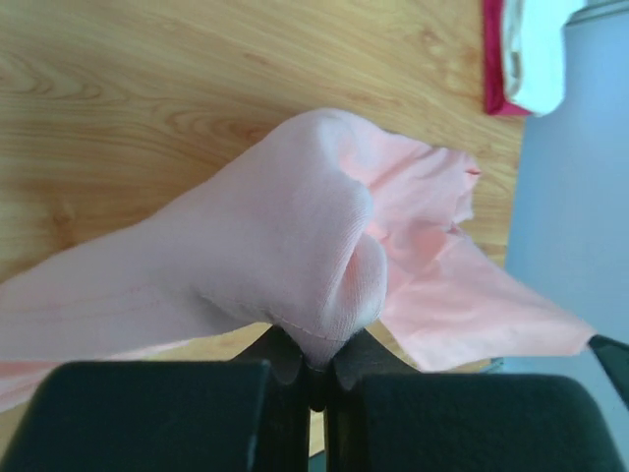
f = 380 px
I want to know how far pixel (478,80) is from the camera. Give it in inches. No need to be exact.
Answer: Looks like 24 inches.
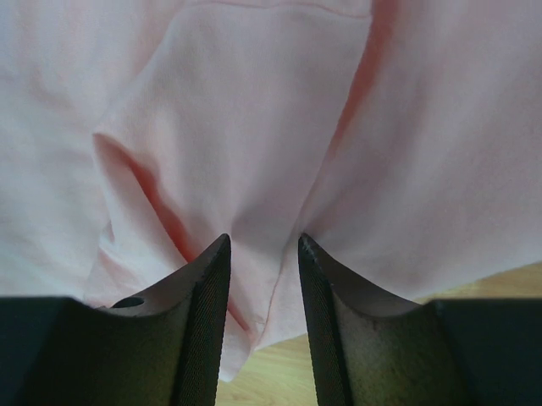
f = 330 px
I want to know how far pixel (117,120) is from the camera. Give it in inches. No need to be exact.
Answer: Looks like 5 inches.
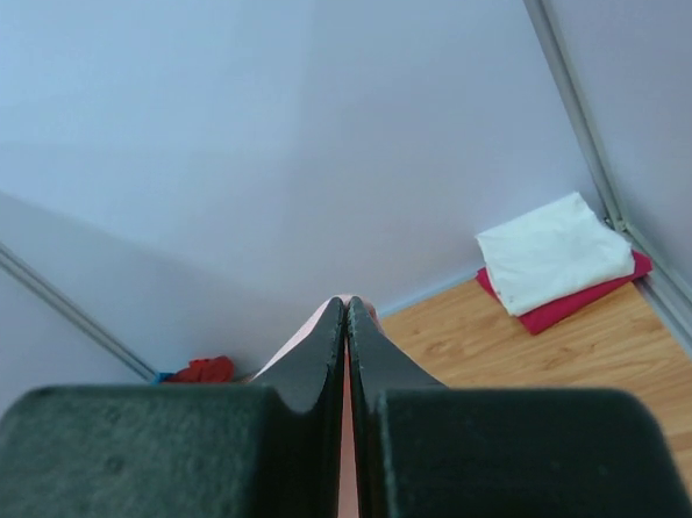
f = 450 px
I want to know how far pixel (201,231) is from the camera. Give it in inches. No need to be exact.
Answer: Looks like 38 inches.
